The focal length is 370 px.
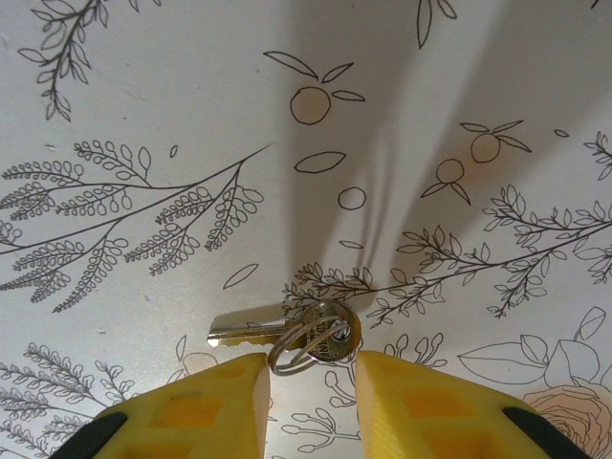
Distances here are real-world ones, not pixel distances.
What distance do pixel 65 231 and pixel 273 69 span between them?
2.43 inches

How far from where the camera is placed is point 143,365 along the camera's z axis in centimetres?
10.1

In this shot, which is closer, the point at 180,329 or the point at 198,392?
the point at 198,392

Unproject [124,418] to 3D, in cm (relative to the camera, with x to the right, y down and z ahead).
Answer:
(-3.1, 3.2, 6.3)

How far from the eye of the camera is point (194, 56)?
76mm

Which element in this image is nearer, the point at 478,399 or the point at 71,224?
the point at 478,399

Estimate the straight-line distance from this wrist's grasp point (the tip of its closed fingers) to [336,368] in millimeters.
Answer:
11

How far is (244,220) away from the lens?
8.8 centimetres

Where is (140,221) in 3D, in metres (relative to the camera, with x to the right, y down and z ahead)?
(-0.040, -0.002, 0.087)

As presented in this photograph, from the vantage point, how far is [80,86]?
0.254 ft

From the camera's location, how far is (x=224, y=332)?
0.10 meters

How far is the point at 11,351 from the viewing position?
9.9 cm

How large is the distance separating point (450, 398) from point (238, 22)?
84 mm

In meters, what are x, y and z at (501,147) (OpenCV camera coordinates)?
(0.043, -0.018, 0.083)

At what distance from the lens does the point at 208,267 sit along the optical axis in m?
0.09

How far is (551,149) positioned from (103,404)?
5.26 inches

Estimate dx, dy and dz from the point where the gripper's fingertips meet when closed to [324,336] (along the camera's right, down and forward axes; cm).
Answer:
(0.3, -0.9, 0.1)

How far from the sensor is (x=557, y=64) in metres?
0.08

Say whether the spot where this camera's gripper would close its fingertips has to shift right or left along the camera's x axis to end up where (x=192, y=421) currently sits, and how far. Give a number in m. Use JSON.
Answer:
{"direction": "left", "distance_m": 0.023}

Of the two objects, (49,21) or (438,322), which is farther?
(438,322)

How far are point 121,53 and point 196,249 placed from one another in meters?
0.04

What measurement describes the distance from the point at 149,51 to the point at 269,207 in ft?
0.13

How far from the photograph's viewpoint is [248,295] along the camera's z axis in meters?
0.09

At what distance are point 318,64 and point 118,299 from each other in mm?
74

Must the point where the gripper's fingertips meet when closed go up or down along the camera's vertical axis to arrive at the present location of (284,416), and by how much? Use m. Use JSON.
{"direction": "down", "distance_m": 0.019}
